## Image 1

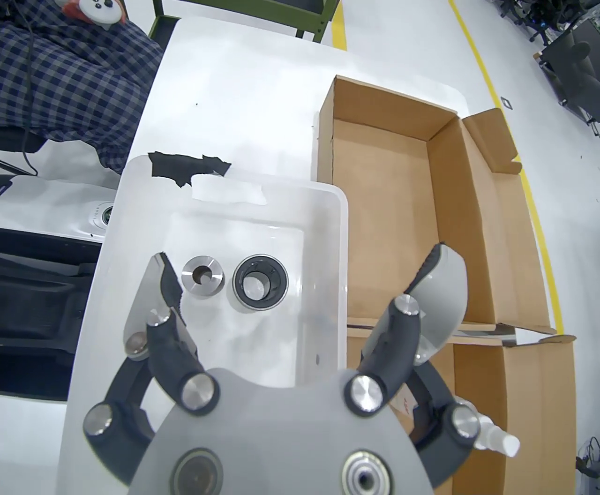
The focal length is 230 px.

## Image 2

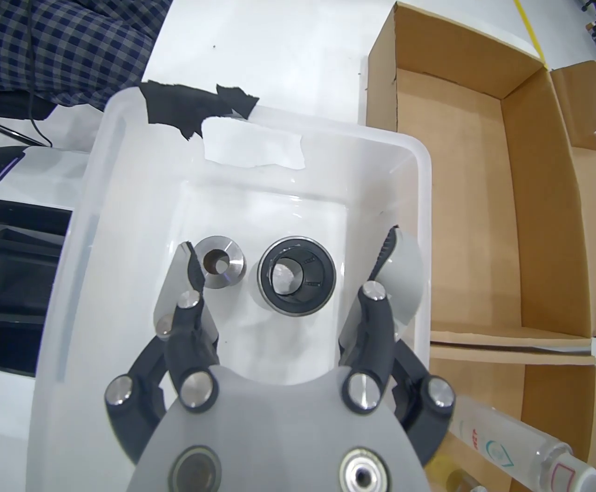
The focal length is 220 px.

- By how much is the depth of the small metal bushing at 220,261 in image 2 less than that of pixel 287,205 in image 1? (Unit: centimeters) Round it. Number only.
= 8
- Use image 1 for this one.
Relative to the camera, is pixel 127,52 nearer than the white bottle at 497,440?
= no
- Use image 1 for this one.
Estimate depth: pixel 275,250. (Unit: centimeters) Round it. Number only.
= 29
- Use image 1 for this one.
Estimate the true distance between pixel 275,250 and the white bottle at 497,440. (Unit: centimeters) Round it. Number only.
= 27
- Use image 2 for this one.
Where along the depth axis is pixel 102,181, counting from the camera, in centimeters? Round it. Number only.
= 12
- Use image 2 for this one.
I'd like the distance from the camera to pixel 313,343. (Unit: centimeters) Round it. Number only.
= 21
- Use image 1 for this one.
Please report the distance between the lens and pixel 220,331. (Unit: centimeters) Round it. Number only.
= 25
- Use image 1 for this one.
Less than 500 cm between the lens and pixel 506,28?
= yes
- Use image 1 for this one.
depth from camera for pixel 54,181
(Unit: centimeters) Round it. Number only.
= 48
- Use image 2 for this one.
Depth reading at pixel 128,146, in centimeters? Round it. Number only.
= 14
